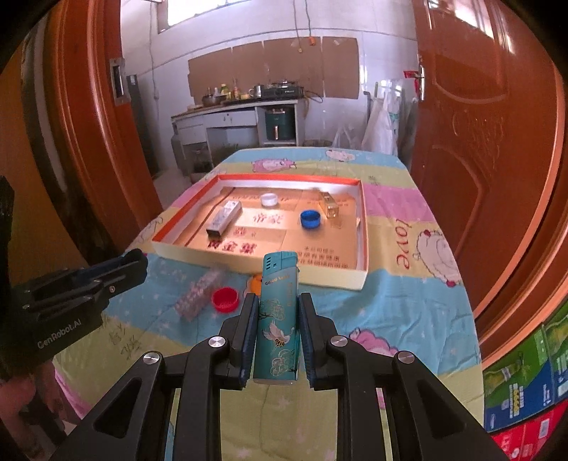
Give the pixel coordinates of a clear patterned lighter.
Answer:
(201, 294)

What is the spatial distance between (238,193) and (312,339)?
15.55 inches

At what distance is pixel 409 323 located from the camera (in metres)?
0.193

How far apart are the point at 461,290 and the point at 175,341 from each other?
35.5cm

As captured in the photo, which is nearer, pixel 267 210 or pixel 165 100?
pixel 267 210

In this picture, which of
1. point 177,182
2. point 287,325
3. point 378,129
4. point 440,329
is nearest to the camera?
point 287,325

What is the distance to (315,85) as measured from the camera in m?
1.664

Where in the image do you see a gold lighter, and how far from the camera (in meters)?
(329,205), 0.329 meters

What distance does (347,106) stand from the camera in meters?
1.713

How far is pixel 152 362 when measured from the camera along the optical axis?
2.31 inches

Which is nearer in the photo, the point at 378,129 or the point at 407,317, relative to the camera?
the point at 407,317

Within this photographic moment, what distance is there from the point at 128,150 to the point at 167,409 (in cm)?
41.3

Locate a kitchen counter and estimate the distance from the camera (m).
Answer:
(234,106), 1.499 m

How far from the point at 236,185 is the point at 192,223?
13.7cm

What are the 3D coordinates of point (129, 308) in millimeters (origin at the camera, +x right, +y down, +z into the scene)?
(-200, 88, 232)

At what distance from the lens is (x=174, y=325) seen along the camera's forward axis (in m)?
0.218

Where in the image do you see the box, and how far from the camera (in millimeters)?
(334,278), 230 millimeters

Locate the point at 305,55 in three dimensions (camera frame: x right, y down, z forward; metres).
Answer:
(0.237, -1.753, 1.483)

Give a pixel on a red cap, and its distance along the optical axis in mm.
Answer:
(224,299), 237 mm

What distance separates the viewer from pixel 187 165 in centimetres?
204.2

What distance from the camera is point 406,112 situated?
4.065ft

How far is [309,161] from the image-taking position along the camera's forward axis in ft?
1.805

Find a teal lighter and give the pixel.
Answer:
(277,319)
